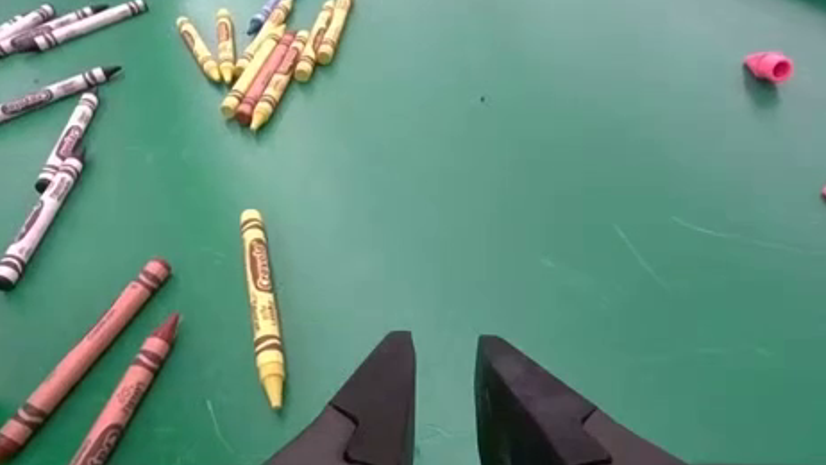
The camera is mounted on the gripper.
Which direction, left or right in the image, do you nudge the yellow crayon at (258, 258) to move it nearer the orange crayon at (70, 369)?
Left
Picture a shutter sliding down over the image from the top. Which gets covered first: the orange crayon at (70, 369) or the yellow crayon at (258, 258)?
The yellow crayon
To shift the view from the yellow crayon at (258, 258) toward the orange crayon at (70, 369), should the camera pan right or left?
Left
If this photo were turned upside down, which would then appear higher in it: the orange crayon at (70, 369) or the yellow crayon at (258, 258)?
The orange crayon
